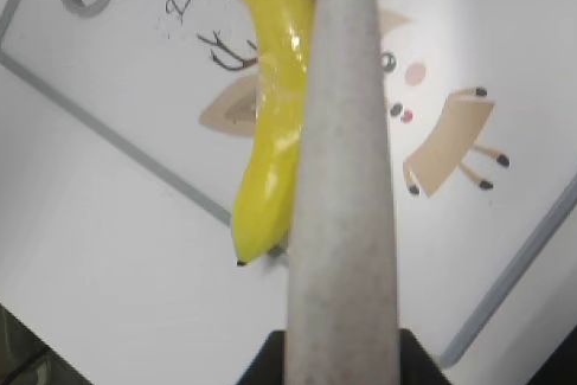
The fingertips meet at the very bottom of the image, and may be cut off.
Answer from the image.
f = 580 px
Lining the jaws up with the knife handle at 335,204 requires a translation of 0 cm to the left and 4 cm up.
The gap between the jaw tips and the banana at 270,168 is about 21 cm.
